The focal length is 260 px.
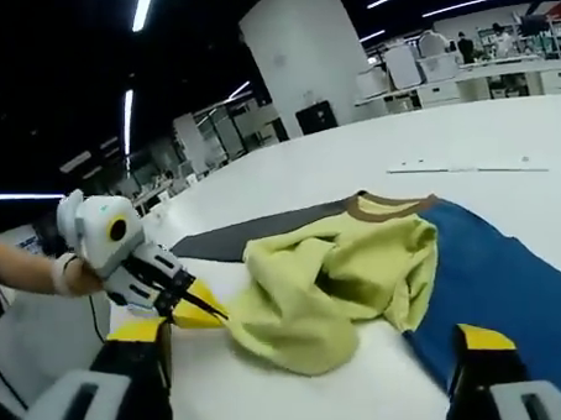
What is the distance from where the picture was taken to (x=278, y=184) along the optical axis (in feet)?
2.28

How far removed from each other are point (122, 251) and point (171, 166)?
590.0 cm

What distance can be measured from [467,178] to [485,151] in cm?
10.6

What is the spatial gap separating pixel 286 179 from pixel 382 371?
24.11 inches

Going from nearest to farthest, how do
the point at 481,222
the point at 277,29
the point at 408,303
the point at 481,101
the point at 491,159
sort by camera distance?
the point at 408,303, the point at 481,222, the point at 491,159, the point at 481,101, the point at 277,29

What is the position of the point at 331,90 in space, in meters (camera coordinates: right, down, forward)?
(0.544, -1.319, 2.622)

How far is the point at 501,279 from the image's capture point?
0.464 feet

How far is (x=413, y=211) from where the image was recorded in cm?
28.5

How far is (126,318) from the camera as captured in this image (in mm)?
375

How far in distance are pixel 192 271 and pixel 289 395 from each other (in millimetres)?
322

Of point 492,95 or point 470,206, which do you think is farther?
point 492,95

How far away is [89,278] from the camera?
0.22 metres

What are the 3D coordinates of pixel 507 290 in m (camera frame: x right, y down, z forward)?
(0.164, 0.062, 0.130)

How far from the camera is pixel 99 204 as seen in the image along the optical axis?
0.668 feet

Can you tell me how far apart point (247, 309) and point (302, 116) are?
111.05 inches

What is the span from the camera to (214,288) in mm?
346

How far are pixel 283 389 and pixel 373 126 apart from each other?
94.8 centimetres

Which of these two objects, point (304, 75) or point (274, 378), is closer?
point (274, 378)

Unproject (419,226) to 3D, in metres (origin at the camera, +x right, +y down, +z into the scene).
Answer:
(0.125, 0.016, 0.211)

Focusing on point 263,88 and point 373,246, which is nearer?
point 373,246

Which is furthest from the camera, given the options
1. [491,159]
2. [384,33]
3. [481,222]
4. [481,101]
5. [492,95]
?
[384,33]

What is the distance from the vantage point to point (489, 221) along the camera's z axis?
0.21 metres

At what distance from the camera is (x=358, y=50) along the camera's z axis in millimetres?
2832
